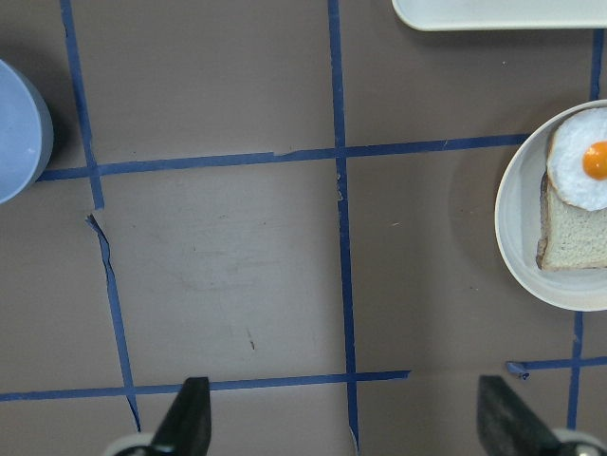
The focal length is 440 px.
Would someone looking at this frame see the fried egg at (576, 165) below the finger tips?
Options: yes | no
no
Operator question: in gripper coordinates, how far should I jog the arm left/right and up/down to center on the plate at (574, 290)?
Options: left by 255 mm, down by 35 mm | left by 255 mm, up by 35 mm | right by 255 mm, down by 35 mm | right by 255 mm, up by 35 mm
right by 255 mm, down by 35 mm
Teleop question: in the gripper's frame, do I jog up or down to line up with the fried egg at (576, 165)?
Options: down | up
up
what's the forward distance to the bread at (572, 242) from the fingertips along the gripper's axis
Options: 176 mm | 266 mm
266 mm
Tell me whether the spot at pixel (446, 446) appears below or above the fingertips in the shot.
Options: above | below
below
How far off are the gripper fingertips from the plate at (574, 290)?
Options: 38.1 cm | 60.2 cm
38.1 cm
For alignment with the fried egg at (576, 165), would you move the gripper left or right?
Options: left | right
right
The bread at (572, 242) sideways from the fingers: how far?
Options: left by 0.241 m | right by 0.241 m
right by 0.241 m
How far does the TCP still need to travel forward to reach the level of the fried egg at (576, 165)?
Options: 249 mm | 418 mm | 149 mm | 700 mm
249 mm
